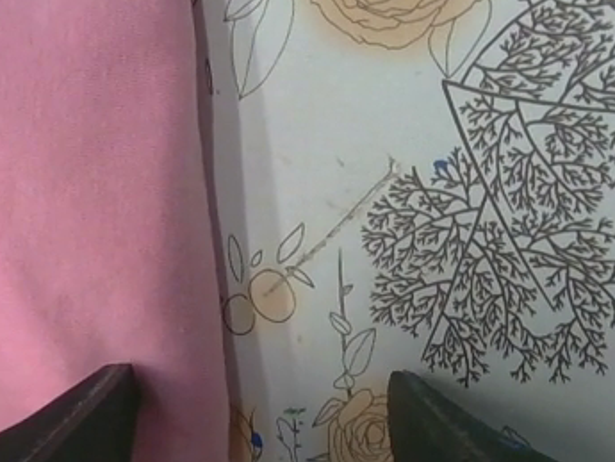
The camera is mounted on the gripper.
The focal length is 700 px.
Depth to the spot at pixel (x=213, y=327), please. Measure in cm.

15.6 centimeters

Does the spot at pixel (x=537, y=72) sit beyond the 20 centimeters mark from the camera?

no

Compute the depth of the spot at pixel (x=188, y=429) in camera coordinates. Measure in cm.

15.0 centimeters

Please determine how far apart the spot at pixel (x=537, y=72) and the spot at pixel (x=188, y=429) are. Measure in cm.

10.2 centimeters

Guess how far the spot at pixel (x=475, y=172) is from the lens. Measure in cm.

14.3 centimeters

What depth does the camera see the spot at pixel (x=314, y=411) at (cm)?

16.0 centimeters

